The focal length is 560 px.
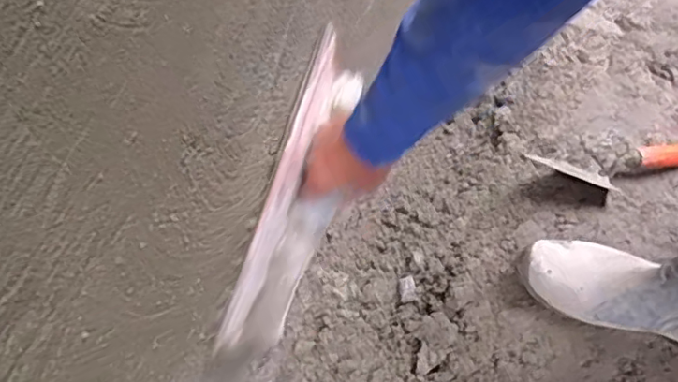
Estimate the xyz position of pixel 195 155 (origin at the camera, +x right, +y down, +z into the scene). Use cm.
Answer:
(-9.2, -2.3, 35.9)

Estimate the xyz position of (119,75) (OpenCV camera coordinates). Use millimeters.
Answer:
(-99, -52, 253)

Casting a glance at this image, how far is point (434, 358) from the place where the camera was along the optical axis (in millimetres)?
638

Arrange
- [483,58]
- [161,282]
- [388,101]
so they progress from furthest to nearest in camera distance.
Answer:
1. [388,101]
2. [483,58]
3. [161,282]

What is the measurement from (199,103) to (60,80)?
0.126 meters

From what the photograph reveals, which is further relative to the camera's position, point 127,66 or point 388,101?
point 388,101

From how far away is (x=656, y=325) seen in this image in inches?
23.73

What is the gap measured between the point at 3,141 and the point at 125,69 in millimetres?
71

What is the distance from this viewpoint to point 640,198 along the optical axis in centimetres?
83.1

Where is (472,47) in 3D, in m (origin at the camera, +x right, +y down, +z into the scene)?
(0.095, -0.103, 0.400)

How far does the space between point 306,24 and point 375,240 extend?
0.394m

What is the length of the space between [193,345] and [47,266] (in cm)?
23.4

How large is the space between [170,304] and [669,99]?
1.014 meters

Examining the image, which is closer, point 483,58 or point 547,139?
point 483,58

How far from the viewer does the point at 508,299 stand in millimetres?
691

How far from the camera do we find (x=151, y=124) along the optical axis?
0.293m

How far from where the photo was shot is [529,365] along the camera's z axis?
24.31 inches

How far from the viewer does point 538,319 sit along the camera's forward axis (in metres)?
0.661

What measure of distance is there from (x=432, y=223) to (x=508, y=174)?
162 millimetres

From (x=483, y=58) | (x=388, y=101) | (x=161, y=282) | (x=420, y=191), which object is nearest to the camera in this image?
(x=161, y=282)

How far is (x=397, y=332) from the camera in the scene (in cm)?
68.9

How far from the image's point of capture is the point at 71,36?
8.54 inches
